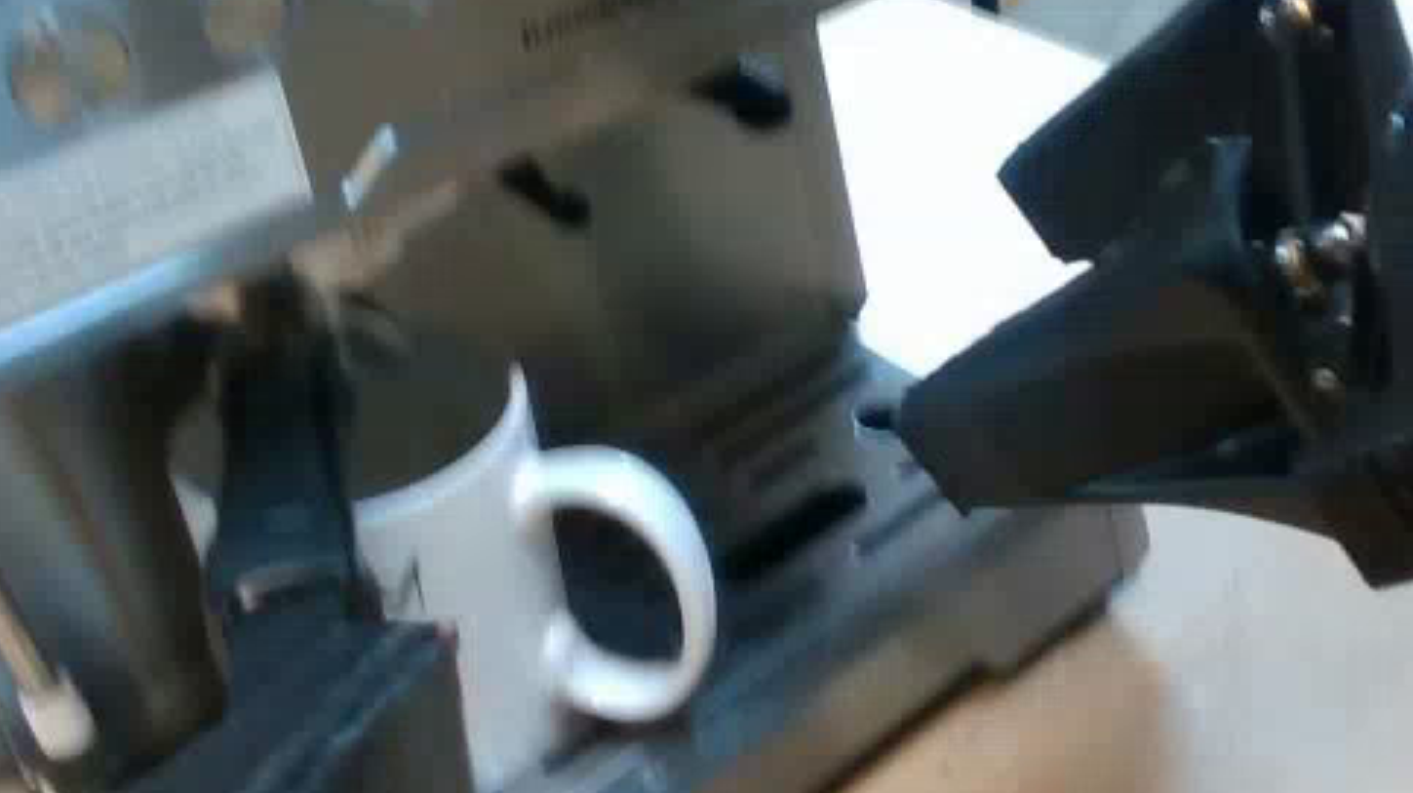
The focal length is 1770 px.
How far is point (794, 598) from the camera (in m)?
0.499
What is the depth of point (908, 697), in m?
0.508
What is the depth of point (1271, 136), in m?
0.251
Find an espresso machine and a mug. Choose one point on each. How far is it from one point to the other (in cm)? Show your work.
Espresso machine: pixel (329, 24), depth ≈ 32.0 cm
Mug: pixel (460, 548), depth ≈ 40.5 cm
Difference in the image plane ≈ 10.4 cm
Depth difference = 40.5 − 32.0 = 8.5 cm
Distance = √(difference in the image plane² + depth difference²) = √(10.4² + 8.5²) = 13.4 cm
